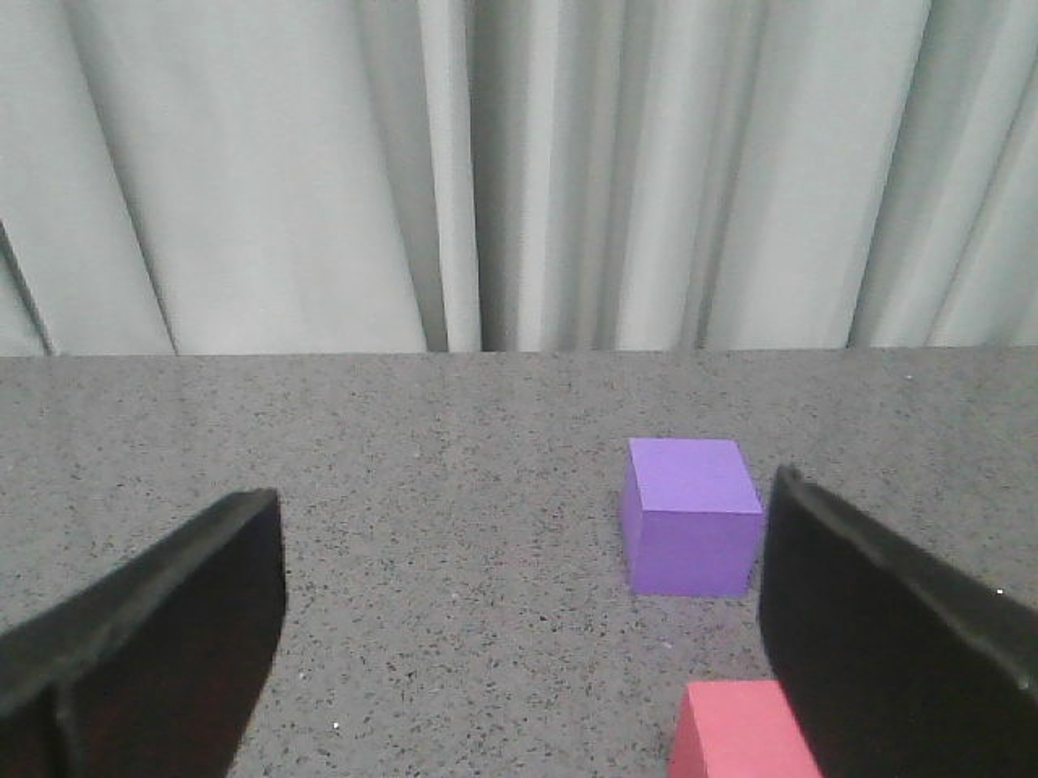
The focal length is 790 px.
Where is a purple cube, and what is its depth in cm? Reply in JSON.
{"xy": [690, 506], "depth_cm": 40.0}
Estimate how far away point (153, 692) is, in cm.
7.4
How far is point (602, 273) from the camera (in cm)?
65.7
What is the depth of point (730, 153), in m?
0.612
